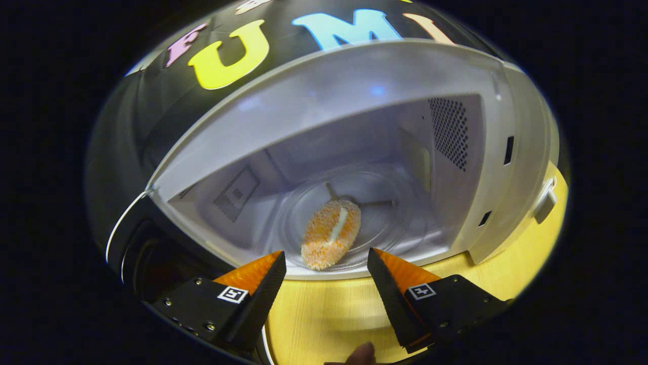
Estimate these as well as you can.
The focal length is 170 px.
Seen from the camera, which is farther off, the surface at x=346, y=159 or the surface at x=442, y=208? Use a full sentence.
Answer:
Between the surface at x=442, y=208 and the surface at x=346, y=159, the one that lies farther from the camera is the surface at x=346, y=159.
How far does the camera sit from the surface at x=230, y=153? Tell me briefly.
Answer:
The surface at x=230, y=153 is at a depth of 0.070 m.
Measure the straight-line distance from the surface at x=353, y=178 to the surface at x=442, y=208. Use a full sentence.
Answer:
The surface at x=353, y=178 and the surface at x=442, y=208 sit about 0.169 m from each other.
farther from camera: the surface at x=353, y=178 than the surface at x=430, y=208? Reply YES or NO.
Answer:
YES
Estimate how far from the lens the surface at x=396, y=195 is. Answer in a sentence.
Answer:
The camera's distance to the surface at x=396, y=195 comes out to 0.222 m.
